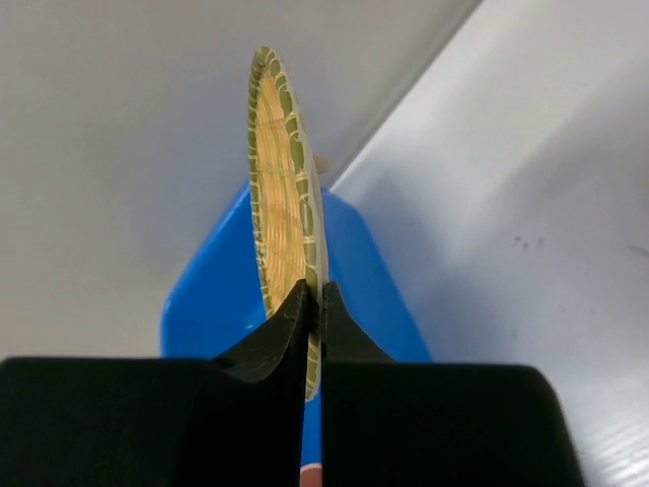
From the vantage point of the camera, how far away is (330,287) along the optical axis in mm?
136

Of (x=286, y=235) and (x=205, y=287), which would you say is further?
(x=205, y=287)

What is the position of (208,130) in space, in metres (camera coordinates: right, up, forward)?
(-0.172, 0.151, 0.544)

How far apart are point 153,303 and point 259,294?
22.8 cm

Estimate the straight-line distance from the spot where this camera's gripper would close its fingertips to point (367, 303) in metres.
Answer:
0.210

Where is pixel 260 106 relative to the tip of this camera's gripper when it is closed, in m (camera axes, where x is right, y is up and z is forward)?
(-0.034, 0.092, 0.067)

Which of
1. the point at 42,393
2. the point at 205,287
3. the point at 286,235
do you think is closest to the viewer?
the point at 42,393

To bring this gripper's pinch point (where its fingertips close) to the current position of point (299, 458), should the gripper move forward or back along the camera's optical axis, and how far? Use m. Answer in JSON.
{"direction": "back", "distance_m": 0.060}

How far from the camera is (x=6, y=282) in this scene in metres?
0.608

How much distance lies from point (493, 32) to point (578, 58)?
0.410 ft

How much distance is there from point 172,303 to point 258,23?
422mm

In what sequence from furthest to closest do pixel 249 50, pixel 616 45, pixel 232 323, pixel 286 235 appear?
pixel 232 323 > pixel 249 50 > pixel 616 45 > pixel 286 235

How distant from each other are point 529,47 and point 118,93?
1.570 feet

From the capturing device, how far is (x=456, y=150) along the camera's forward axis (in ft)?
1.530

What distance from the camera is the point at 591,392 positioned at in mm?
298

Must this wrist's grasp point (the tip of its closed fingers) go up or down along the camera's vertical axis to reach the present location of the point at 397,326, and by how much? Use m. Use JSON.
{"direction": "down", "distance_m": 0.062}

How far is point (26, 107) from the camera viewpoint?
45.6cm

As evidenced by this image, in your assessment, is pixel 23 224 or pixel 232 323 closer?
pixel 23 224

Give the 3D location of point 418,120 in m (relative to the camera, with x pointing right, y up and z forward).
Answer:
(0.113, 0.161, 0.532)

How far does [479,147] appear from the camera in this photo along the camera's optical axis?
443mm

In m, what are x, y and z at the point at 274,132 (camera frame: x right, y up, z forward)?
(-0.030, 0.054, 0.200)

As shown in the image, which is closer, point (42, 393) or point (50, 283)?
point (42, 393)

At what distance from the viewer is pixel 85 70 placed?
0.450 m

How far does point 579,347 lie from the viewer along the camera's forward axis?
314 mm

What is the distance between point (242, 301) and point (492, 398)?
2.141 feet

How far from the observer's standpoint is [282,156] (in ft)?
0.637
